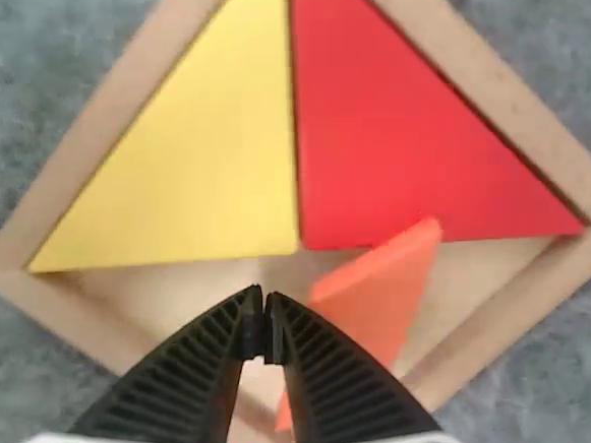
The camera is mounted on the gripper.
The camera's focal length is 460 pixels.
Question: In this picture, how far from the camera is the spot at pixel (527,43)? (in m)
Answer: 0.108 metres

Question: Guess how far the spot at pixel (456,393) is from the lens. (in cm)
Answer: 13.5 centimetres

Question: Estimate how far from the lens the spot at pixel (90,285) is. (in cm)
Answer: 12.4 centimetres

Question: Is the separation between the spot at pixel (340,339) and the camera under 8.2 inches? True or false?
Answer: True

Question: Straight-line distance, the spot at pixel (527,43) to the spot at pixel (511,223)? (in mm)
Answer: 42 millimetres

